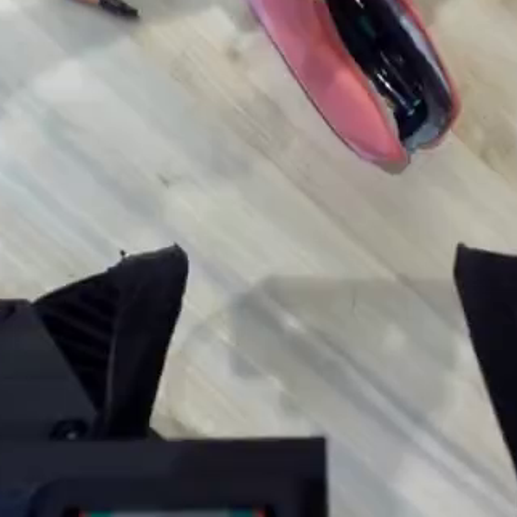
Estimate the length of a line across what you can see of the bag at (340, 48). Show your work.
Physical size ≈ 12.0 cm
Opposite edges: (295, 79), (411, 2)
Apparent size = √((411 − 295)² + (79 − 2)²) = 139 px
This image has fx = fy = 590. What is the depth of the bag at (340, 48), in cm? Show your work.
Distance from the camera = focal length × physical size / apparent size = 590 × 12.0 / 139 = 50.9 cm
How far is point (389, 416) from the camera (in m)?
0.536
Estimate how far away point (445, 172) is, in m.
0.549
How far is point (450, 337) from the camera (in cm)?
54.4
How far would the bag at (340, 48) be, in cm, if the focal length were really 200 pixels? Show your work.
Distance from the camera = focal length × physical size / apparent size = 200 × 12.0 / 139 = 17.3 cm
